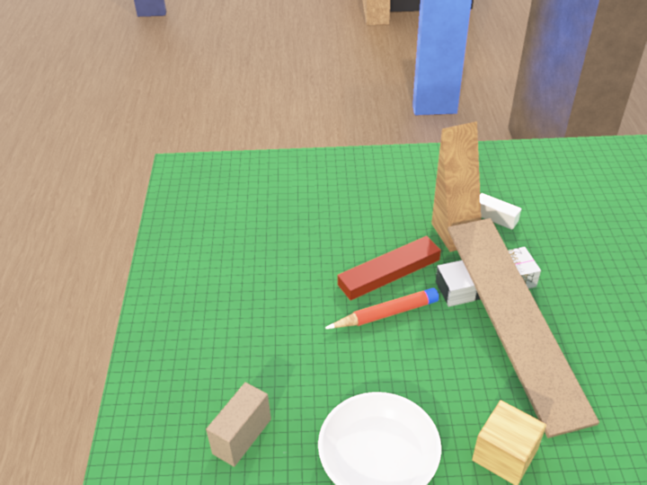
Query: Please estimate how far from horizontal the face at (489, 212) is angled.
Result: 89°
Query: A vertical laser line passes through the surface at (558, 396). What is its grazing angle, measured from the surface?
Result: 82°
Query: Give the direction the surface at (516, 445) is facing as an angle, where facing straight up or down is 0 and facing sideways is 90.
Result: 0°
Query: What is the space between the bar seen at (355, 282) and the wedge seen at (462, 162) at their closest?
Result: 18 millimetres
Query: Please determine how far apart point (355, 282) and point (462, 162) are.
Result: 175 millimetres
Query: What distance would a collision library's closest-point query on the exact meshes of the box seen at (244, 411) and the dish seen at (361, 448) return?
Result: 52 millimetres
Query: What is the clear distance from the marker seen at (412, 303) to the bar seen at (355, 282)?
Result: 24 millimetres
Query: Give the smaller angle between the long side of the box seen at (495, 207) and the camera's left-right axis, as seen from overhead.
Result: 35°
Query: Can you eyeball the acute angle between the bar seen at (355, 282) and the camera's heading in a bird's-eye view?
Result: 61°
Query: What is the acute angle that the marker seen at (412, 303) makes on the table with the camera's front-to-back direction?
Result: 71°
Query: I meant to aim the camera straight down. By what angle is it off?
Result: 46°
